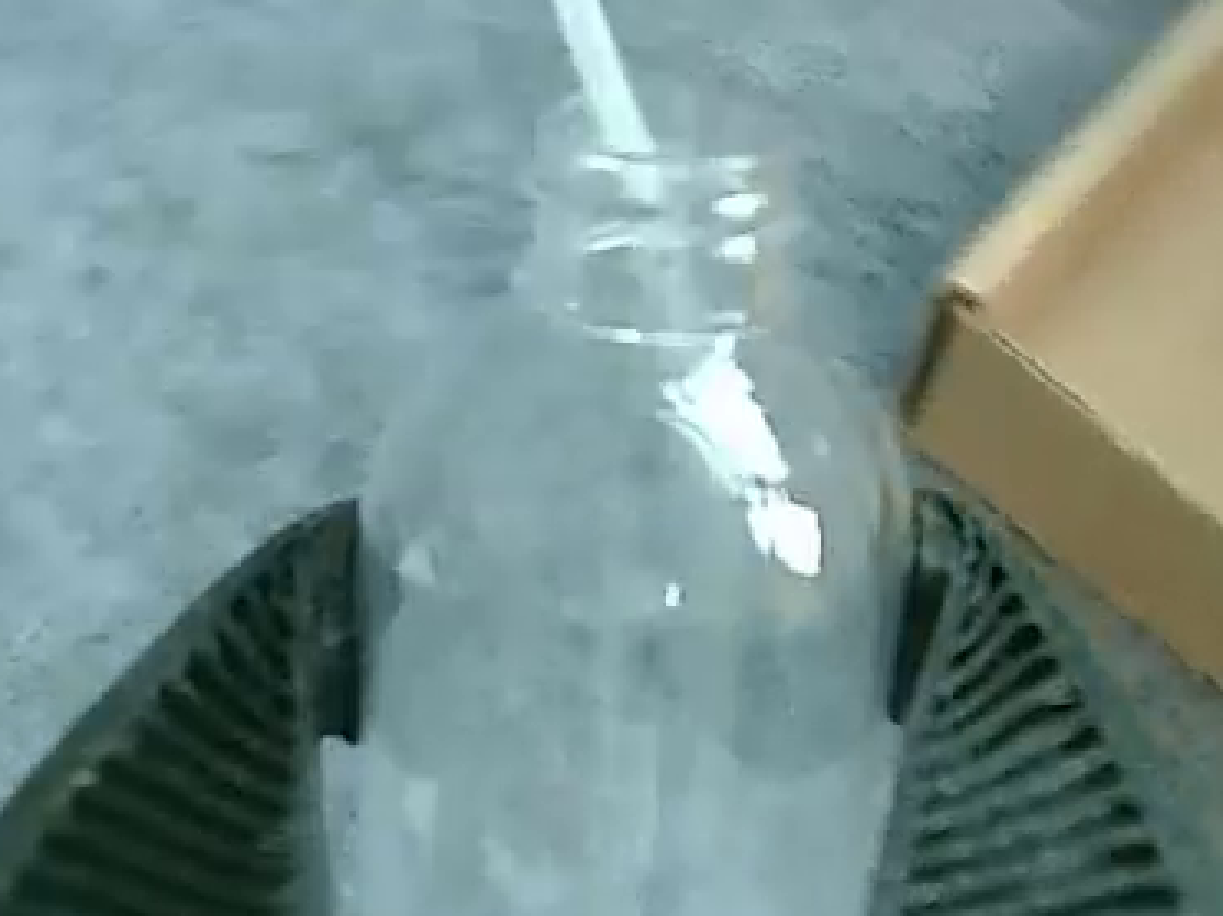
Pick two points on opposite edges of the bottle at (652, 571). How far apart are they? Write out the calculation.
Actual size ≈ 4.4 cm
Endpoints: (365, 563), (902, 579)
Size in the image = √((902 − 365)² + (579 − 563)²) = 537 px
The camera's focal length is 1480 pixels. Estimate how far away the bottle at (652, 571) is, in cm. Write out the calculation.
Distance = focal length × actual size / size in the image = 1480 × 4.4 / 537 = 12.1 cm
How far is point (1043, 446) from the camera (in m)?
0.193
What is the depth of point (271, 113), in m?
0.251
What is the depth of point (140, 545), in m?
0.210
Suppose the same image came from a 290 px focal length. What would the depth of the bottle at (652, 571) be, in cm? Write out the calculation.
Distance = focal length × actual size / size in the image = 290 × 4.4 / 537 = 2.4 cm
